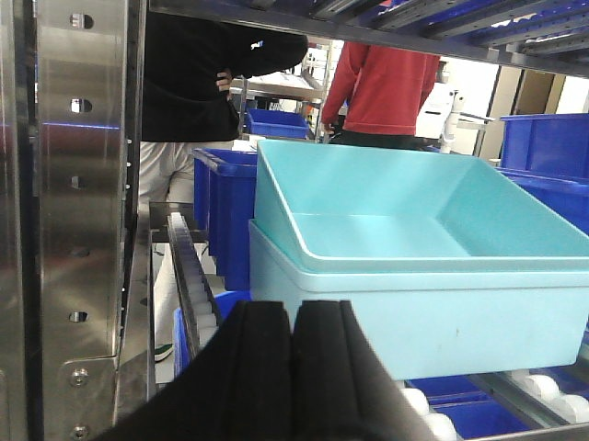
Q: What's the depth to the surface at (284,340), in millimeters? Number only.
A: 99
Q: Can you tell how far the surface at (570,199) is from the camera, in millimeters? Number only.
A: 716
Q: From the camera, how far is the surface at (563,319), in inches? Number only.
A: 18.0
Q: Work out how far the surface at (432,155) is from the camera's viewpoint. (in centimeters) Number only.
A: 64.0
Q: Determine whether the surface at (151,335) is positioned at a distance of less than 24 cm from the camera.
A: no
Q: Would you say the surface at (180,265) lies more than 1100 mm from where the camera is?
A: no
